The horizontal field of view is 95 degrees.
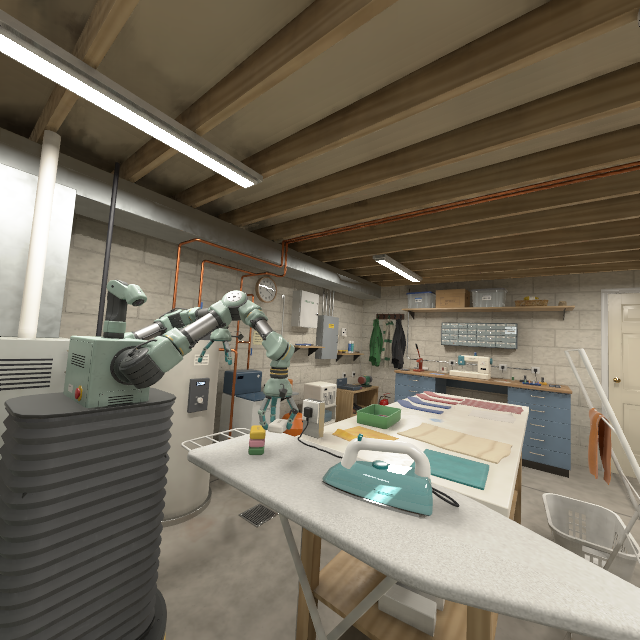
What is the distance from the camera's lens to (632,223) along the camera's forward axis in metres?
2.17

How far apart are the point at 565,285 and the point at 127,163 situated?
460.5cm

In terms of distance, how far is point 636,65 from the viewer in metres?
1.05

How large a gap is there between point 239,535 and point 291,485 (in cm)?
148.1

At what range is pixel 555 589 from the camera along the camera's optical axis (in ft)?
1.59

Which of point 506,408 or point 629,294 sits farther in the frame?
point 629,294

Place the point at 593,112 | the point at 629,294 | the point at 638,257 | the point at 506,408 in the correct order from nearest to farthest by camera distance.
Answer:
1. the point at 593,112
2. the point at 506,408
3. the point at 638,257
4. the point at 629,294

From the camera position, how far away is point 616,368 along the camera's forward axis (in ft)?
10.59

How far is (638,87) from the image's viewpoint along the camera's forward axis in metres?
1.04

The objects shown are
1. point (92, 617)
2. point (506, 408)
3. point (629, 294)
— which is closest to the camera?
point (92, 617)

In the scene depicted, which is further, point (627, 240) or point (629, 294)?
point (629, 294)

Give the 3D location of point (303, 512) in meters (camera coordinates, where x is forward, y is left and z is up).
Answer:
(0.658, 0.038, -0.438)

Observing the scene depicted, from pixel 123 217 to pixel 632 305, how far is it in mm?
4948

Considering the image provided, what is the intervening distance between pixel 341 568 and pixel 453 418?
3.134 feet

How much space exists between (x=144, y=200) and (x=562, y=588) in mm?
2410

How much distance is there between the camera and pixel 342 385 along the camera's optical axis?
14.396ft

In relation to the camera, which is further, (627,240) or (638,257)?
(638,257)

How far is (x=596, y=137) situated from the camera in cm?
140.4

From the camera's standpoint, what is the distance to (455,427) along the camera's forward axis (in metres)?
1.50

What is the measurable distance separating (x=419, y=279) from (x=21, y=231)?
3.73 m

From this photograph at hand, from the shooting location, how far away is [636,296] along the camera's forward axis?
10.448ft

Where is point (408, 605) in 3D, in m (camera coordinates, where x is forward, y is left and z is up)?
(1.057, -0.323, -1.043)

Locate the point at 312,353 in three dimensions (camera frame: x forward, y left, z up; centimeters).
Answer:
(406.8, 10.5, -47.1)
